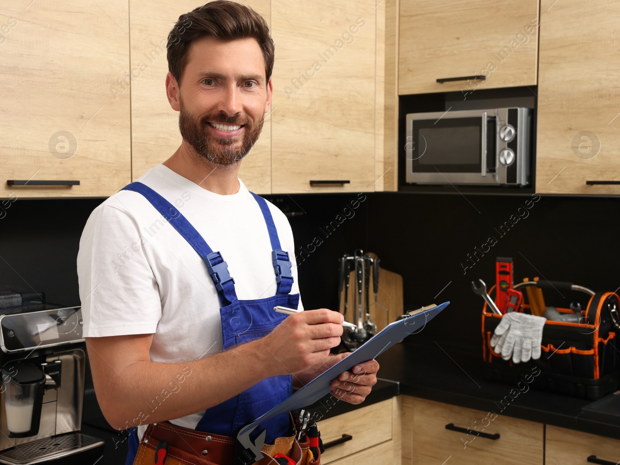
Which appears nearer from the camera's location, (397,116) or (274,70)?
(274,70)

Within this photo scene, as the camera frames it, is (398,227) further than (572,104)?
Yes

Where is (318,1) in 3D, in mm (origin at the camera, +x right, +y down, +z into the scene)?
(27, -724, 2045)

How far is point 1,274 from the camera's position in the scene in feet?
5.69

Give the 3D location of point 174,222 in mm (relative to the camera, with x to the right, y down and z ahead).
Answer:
(-214, -15, 1036)

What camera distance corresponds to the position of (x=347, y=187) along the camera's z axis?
2.18 metres

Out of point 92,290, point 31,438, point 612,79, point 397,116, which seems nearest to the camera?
point 92,290

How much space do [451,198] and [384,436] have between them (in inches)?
37.2

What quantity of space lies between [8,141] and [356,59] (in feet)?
3.89

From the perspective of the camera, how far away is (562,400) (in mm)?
1858

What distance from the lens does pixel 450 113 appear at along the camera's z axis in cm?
214

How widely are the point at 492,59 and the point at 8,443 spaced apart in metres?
1.71

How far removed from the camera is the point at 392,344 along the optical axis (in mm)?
1030

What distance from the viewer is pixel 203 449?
1035mm

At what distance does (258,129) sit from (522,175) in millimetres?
1153

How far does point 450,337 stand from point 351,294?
0.42 m

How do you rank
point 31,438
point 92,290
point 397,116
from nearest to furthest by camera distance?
point 92,290
point 31,438
point 397,116

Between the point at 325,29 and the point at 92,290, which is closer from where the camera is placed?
the point at 92,290

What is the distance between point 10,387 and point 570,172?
1580mm

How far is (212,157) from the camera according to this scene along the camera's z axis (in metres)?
1.10

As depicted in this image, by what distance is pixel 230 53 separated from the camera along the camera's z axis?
1078 millimetres

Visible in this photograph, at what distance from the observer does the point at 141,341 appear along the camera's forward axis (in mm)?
950

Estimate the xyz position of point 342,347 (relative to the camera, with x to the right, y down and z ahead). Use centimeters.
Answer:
(12, 41, 233)
